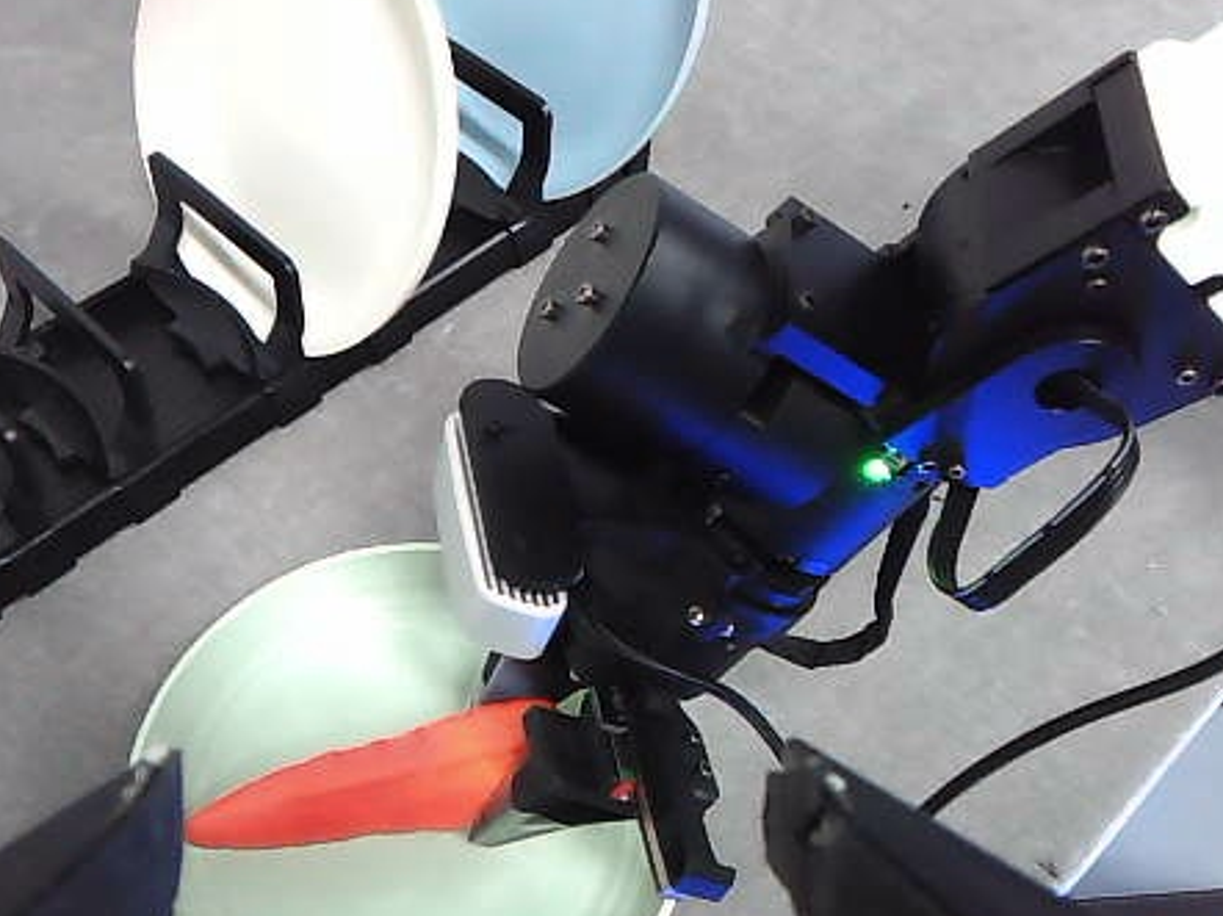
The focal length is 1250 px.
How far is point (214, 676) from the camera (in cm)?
47.3
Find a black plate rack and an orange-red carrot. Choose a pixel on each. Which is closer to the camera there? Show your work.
Black plate rack: pixel (87, 435), depth ≈ 54.4 cm
Orange-red carrot: pixel (424, 779), depth ≈ 40.7 cm
Depths: 40.7 < 54.4
Closer: orange-red carrot
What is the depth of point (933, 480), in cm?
30.3
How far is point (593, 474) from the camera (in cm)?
32.1
